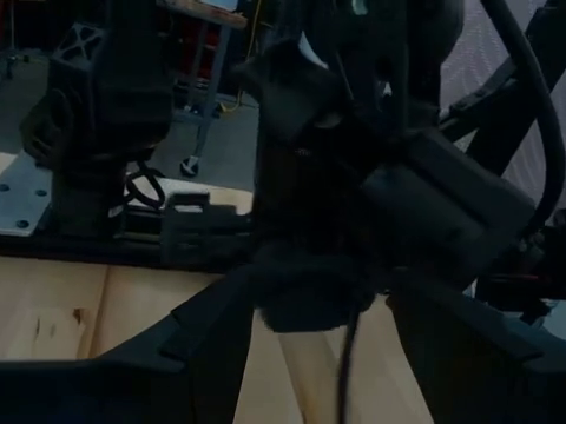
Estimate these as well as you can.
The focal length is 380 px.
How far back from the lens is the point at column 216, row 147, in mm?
In camera coordinates, the point at column 216, row 147 has a depth of 3015 mm.
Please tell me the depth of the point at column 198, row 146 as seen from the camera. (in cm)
The camera is separated from the point at column 198, row 146 by 261.3 cm.
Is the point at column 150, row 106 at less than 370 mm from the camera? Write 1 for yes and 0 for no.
1
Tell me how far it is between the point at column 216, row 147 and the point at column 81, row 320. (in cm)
The estimated distance from the point at column 81, row 320 to the point at column 216, row 147 is 282.9 cm.
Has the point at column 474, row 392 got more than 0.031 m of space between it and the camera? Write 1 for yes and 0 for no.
1
